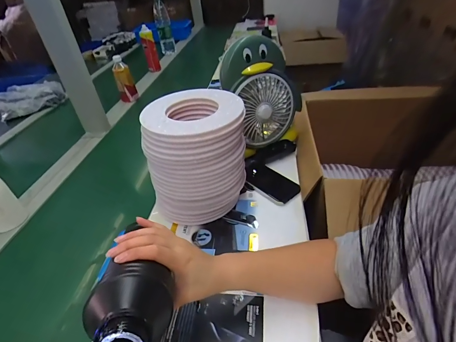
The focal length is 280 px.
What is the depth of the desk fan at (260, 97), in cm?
72.1
